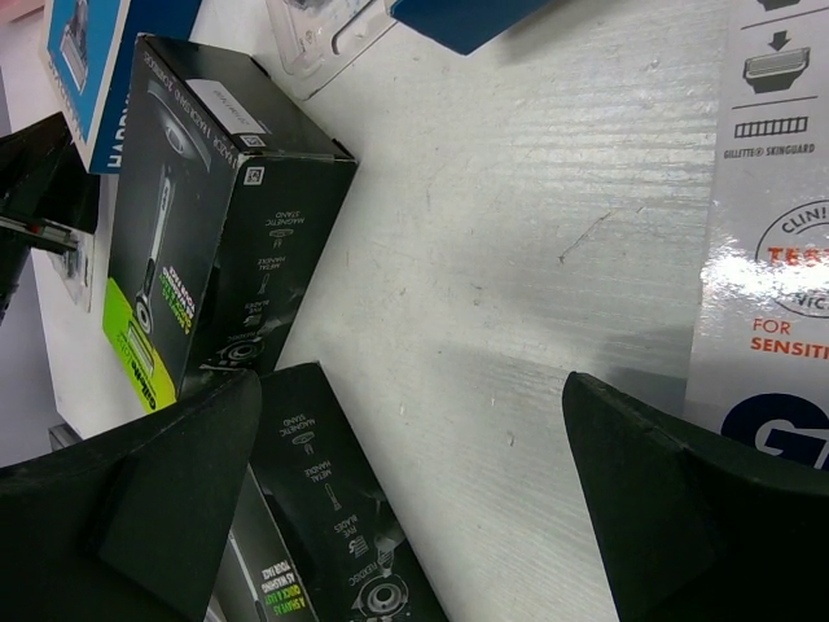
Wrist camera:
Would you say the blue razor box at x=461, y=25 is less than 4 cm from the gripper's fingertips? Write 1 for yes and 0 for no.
0
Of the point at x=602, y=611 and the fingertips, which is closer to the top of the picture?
the fingertips
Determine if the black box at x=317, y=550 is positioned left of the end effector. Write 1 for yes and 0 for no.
1
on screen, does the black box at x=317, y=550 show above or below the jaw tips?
below
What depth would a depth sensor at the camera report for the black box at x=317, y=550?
~20.3 cm
